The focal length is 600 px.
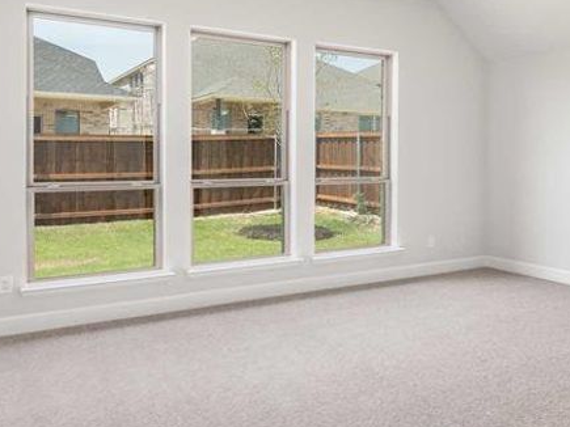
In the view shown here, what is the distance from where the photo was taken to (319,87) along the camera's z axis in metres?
5.36

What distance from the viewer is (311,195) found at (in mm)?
5304

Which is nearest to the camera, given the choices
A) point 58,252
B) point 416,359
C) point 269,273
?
point 416,359

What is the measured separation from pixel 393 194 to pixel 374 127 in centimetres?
68

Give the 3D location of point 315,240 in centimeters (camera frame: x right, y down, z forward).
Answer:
(28, 23, 541)

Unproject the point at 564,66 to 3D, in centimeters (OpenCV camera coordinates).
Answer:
(266, -141, 554)

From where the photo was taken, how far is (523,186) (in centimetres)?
600

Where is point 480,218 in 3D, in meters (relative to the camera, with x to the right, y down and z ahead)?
(2.10, 0.04, 6.40)

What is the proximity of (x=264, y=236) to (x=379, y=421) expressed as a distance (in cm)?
265

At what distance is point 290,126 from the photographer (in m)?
5.21

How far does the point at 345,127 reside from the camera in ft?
18.4

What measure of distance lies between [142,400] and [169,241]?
1.75 m

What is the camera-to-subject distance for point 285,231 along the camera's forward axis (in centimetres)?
532

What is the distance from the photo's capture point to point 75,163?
4351mm

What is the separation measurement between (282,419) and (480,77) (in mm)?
4675

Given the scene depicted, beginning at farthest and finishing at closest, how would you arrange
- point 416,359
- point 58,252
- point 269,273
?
point 269,273, point 58,252, point 416,359

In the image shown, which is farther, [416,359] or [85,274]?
[85,274]

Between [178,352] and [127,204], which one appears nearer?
[178,352]

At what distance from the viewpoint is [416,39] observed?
5.76 m

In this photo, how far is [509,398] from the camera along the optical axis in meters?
3.03

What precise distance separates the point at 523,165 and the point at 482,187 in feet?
1.74

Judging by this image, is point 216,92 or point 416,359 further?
point 216,92

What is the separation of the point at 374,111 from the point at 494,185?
1599 millimetres
